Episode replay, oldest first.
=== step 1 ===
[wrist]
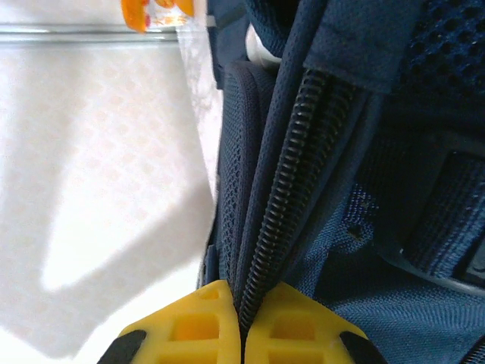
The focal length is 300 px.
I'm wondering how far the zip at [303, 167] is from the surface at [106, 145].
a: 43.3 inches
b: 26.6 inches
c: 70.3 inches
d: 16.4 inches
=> b
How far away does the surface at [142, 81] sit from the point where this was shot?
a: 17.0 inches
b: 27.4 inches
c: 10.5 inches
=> b
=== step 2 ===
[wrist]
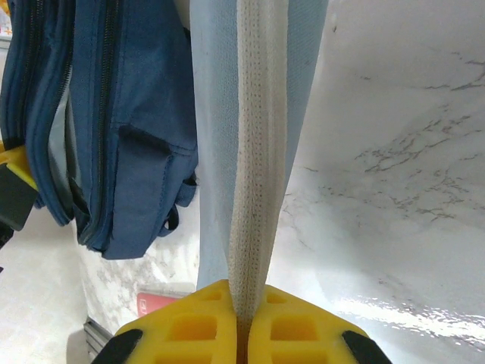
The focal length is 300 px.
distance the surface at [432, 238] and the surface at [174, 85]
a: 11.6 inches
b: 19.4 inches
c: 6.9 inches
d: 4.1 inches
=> c
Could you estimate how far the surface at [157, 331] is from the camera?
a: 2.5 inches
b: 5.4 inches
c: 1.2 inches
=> a
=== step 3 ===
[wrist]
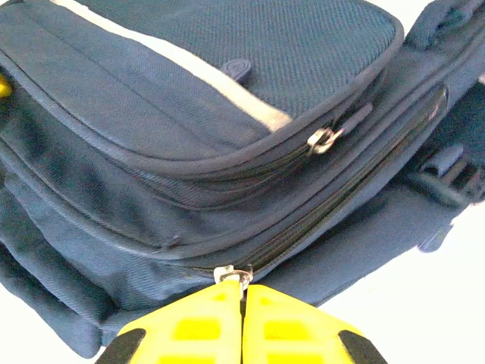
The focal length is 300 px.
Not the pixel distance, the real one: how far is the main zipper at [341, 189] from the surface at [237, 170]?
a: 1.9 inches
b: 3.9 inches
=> a
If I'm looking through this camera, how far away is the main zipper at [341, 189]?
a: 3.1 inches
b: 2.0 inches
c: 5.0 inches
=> c
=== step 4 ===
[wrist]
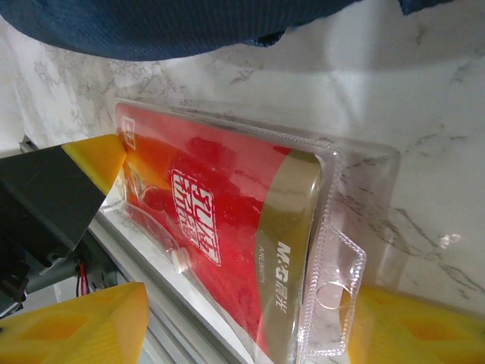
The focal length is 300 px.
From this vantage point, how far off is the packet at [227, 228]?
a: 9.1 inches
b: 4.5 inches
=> b
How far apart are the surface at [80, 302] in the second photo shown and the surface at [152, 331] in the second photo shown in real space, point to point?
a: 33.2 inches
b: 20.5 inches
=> a
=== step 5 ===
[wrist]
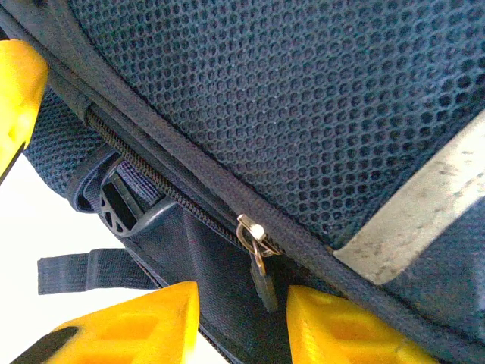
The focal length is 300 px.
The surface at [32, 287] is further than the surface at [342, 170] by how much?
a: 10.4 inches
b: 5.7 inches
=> b
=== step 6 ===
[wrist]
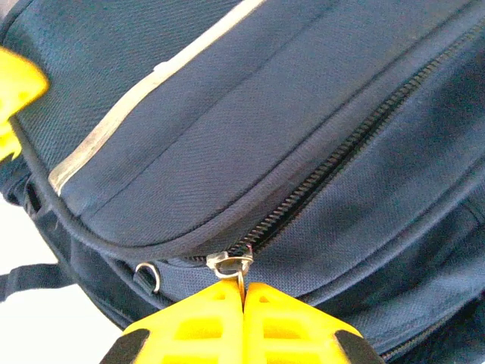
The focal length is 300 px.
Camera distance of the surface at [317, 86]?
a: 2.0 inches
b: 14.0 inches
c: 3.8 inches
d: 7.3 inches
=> c
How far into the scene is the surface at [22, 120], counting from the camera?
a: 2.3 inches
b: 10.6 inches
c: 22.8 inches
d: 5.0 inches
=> d
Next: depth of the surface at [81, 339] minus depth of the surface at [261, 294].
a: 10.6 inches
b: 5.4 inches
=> b
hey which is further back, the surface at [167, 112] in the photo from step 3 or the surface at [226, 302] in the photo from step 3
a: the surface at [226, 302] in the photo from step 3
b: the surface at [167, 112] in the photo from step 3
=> b
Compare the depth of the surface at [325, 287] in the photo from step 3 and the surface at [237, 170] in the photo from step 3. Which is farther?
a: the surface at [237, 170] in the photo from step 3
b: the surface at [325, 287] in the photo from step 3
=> b
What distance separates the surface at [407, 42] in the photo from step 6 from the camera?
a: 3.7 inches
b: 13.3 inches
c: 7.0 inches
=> a
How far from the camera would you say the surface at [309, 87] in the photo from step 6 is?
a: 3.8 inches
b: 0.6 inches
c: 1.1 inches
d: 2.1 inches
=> a
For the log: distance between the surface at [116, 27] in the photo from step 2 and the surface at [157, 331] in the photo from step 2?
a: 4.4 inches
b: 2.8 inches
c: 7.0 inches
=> c
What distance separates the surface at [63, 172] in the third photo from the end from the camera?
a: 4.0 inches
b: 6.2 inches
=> b
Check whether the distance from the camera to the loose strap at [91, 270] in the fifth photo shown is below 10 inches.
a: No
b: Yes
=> b
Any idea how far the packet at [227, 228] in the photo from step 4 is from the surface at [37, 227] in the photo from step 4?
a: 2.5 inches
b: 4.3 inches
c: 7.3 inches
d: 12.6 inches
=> b
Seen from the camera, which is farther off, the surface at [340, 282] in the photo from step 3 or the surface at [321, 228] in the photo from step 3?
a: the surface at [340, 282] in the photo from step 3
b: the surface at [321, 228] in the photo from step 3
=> a
